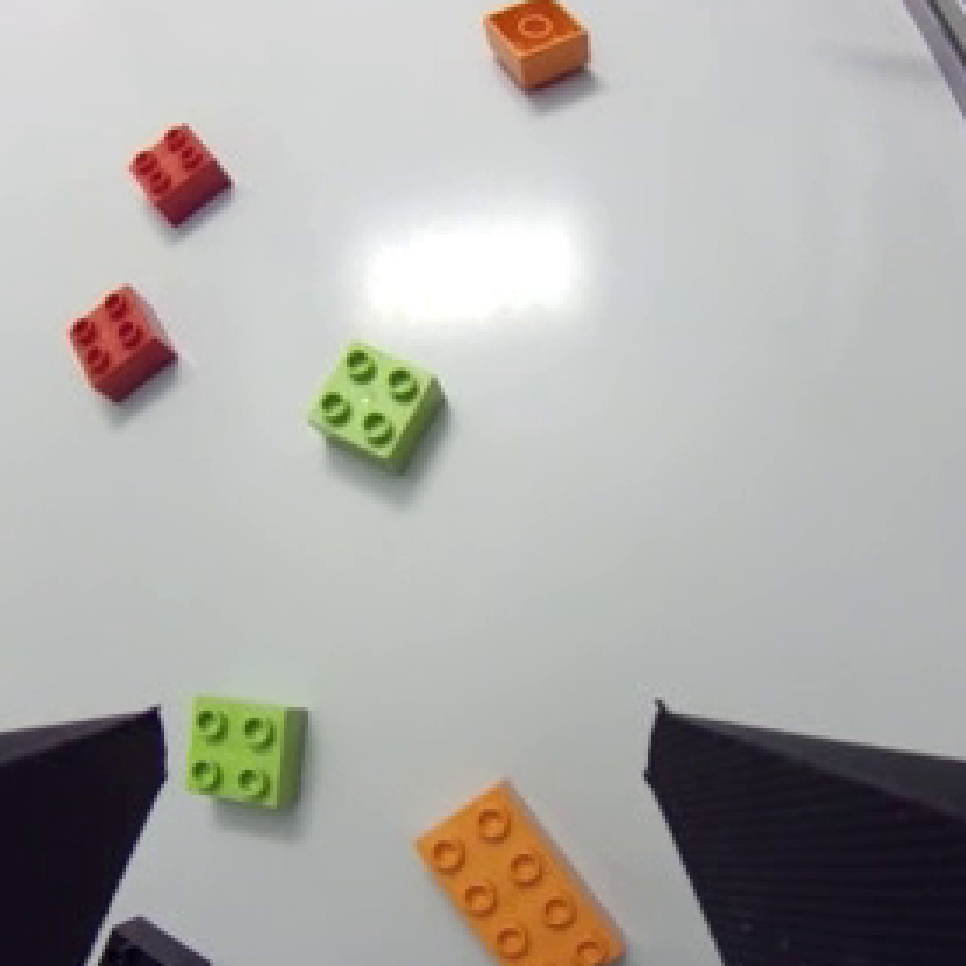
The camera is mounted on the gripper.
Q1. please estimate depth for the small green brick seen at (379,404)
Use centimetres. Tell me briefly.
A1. Roughly 24.8 centimeters.

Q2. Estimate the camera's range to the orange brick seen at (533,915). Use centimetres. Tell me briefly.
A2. Depth: 20.3 centimeters.

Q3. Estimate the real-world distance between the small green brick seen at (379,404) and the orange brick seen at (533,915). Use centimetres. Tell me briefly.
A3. About 16.1 centimeters.

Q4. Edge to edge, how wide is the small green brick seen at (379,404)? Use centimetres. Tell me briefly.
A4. Something like 3.4 centimeters.

